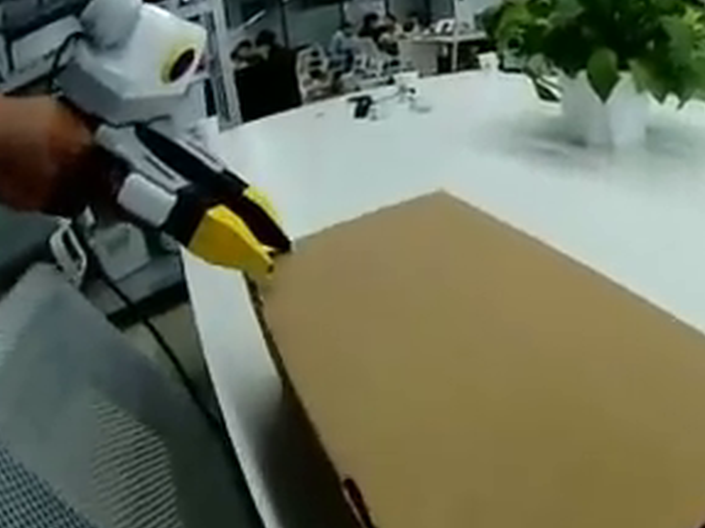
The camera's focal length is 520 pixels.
depth from camera for the spot at [453, 458]
(Unit: centimetres) Reply in plain English.
Somewhere near 15.2 centimetres.
Depth estimate for the spot at [472, 482], please. (Unit: centimetres) Reply in plain English.
Close to 14.1 centimetres.
Could you estimate how far the box @ [519, 421] is from the camera (centimetres)? Reply in plain English.
About 15.7 centimetres from the camera.
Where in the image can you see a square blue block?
The camera can't see the square blue block from here.
